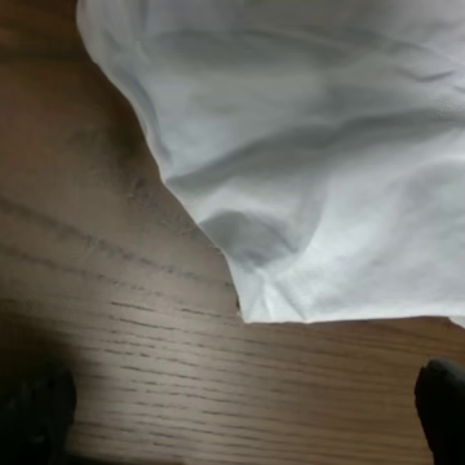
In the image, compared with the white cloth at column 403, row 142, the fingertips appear lower.
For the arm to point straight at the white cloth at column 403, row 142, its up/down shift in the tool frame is 29 millimetres up.
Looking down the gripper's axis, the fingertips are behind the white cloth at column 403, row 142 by 102 millimetres.
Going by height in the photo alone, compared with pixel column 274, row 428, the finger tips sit higher.
